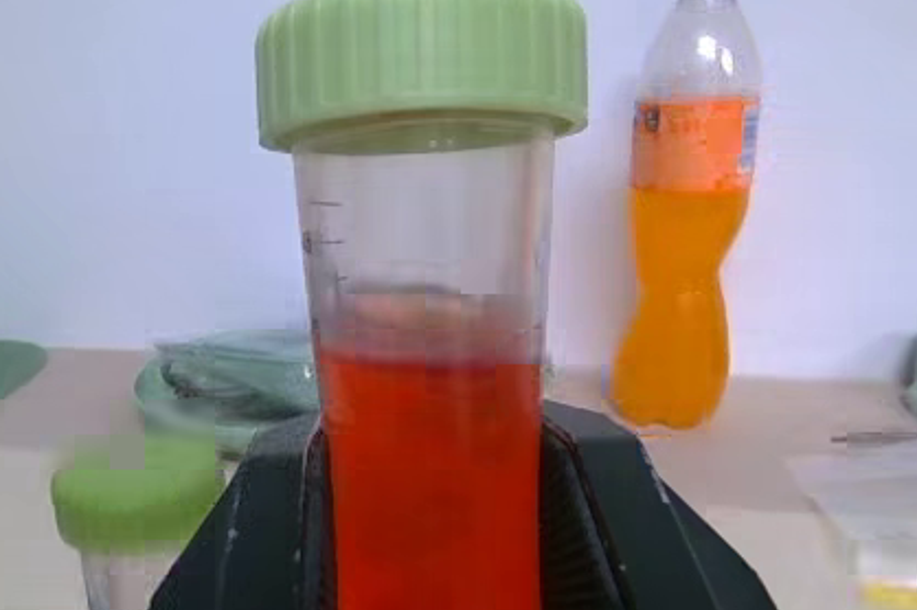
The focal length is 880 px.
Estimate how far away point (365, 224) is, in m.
0.078
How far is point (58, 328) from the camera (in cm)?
65.9
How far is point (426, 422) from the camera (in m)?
0.082
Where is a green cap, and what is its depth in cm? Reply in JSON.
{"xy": [406, 40], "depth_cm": 6.9}
